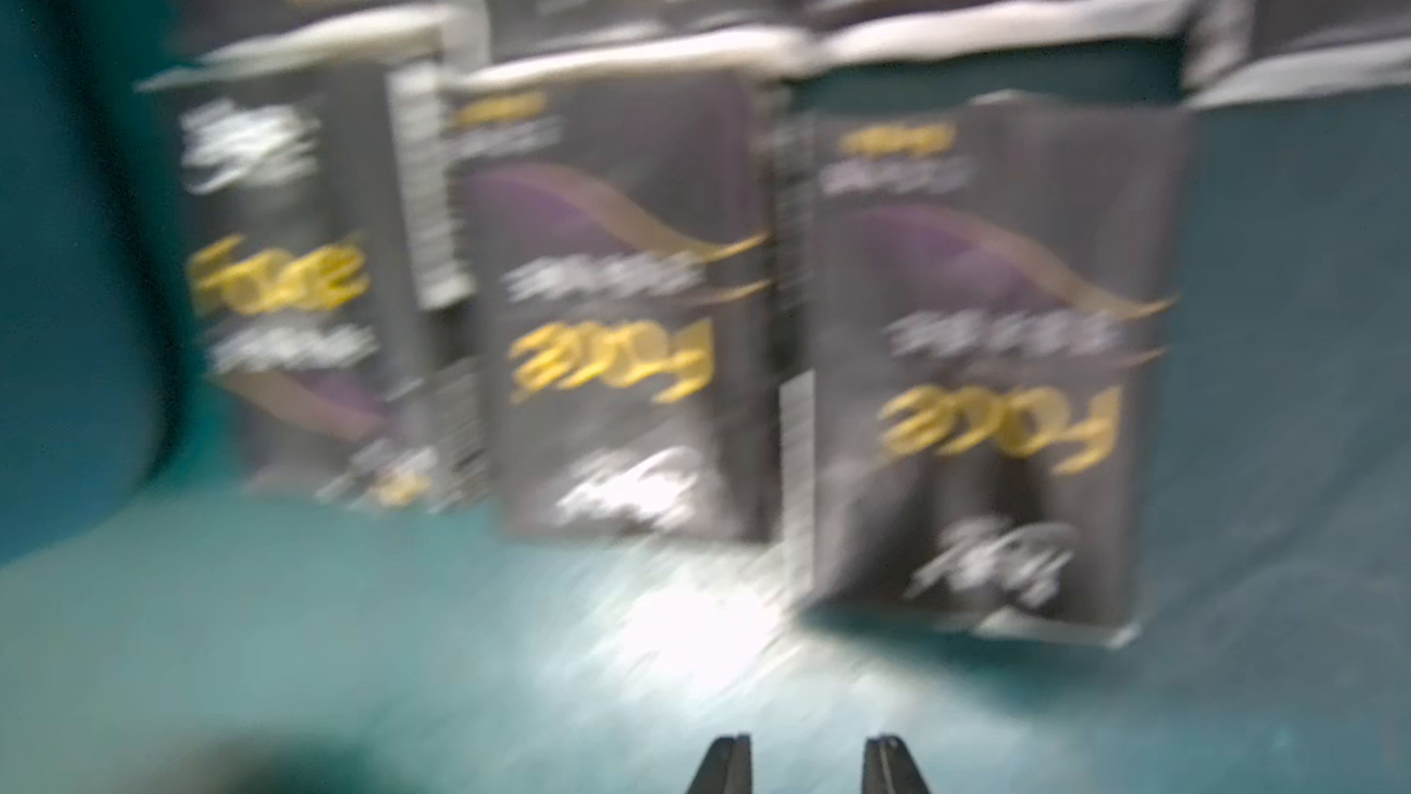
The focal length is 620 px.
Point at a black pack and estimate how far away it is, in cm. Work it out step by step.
Pixel: (991, 217)
Opposite edges: (809, 347), (1147, 377)
Size in pixels = √((1147 - 809)² + (377 - 347)²) = 339 px
Actual size ≈ 4.2 cm
Depth = focal length × actual size / size in pixels = 620 × 4.2 / 339 = 7.7 cm
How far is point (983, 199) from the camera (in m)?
0.08
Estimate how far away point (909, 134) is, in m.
0.08
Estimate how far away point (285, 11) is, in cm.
8.9
